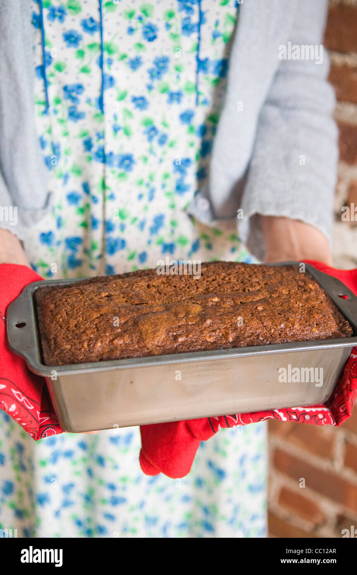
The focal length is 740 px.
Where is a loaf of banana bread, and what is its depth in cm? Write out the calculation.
Location: (183, 312)
Edge pixels: (38, 321), (332, 303)
Size in pixels = √((332 − 38)² + (321 − 303)²) = 295 px
Actual size ≈ 22.5 cm
Depth = focal length × actual size ÷ size in pixels = 740 × 22.5 ÷ 295 = 56.4 cm
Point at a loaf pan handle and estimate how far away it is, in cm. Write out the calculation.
Location: (25, 328)
Edge pixels: (22, 289), (32, 371)
Size in pixels = √((32 − 22)² + (371 − 289)²) = 83 px
Actual size ≈ 5.9 cm
Depth = focal length × actual size ÷ size in pixels = 740 × 5.9 ÷ 83 = 52.6 cm
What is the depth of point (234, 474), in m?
0.824
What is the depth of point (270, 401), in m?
0.546
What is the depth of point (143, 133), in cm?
71.6
